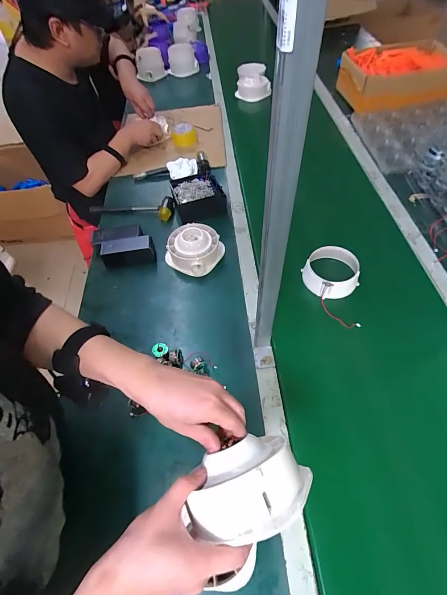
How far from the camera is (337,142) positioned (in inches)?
44.70

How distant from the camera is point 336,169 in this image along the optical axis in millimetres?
1073

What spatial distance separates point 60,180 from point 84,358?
0.968 m

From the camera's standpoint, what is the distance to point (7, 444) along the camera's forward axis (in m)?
0.306

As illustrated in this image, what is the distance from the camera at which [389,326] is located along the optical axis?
2.447 feet

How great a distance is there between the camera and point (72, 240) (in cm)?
180.1

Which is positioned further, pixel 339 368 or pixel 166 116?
pixel 166 116

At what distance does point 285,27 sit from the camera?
22.6 cm

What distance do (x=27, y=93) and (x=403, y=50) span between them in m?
1.281

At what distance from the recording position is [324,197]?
1.046 metres

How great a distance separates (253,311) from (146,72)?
53.54 inches

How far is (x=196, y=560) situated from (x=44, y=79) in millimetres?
1170

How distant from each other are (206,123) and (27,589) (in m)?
1.291

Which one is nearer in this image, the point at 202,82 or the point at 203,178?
the point at 203,178

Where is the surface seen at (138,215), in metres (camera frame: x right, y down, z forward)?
(-0.248, -0.240, 0.916)

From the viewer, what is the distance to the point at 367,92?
3.942 ft

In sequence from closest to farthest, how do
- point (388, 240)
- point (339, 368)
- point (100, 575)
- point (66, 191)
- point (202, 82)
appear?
1. point (100, 575)
2. point (339, 368)
3. point (388, 240)
4. point (66, 191)
5. point (202, 82)

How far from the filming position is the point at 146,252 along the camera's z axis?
816 mm

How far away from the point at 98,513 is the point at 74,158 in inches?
37.84

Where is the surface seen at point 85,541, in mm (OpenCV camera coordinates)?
(-212, 377, 482)

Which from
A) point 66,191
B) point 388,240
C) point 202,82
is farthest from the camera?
point 202,82

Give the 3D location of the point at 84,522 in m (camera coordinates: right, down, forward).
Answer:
(-0.221, 0.359, 0.497)

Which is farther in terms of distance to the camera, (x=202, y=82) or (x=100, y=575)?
(x=202, y=82)
